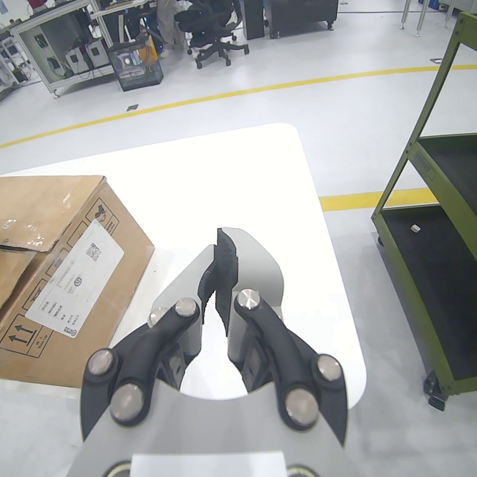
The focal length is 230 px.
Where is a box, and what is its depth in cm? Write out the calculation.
Pixel: (63, 270)
Endpoints: (2, 377), (69, 176)
Span in pixels = √((69 − 2)² + (377 − 176)²) = 212 px
True span ≈ 23.8 cm
Distance from the camera = focal length × true span ÷ span in pixels = 230 × 23.8 ÷ 212 = 25.8 cm
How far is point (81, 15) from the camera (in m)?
2.651
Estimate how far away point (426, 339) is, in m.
0.662
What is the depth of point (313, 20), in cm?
264.4
